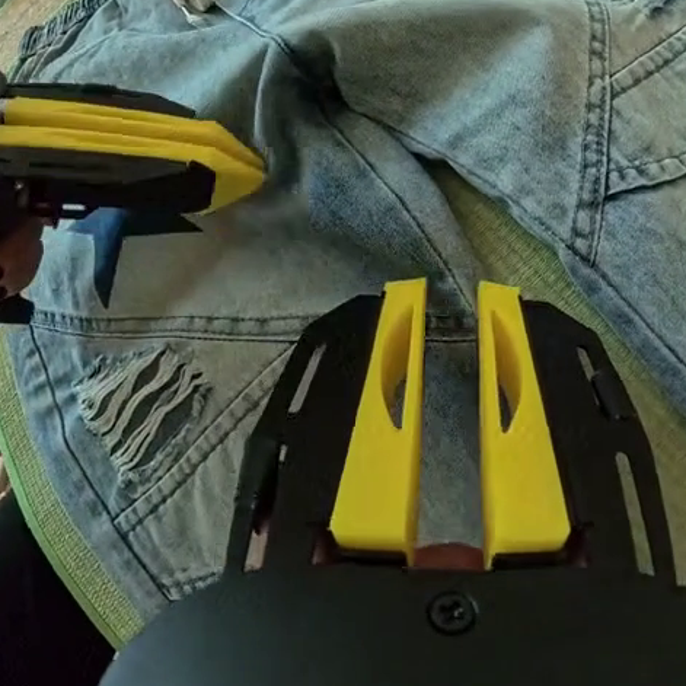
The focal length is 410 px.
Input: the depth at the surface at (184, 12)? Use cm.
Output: 25.0 centimetres
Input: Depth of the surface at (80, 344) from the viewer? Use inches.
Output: 10.0 inches
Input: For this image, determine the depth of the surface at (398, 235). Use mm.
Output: 191 millimetres
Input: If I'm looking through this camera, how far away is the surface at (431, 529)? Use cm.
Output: 18.0 centimetres
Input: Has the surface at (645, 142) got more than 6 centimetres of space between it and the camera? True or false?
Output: true
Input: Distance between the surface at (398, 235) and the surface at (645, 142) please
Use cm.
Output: 13.9 centimetres
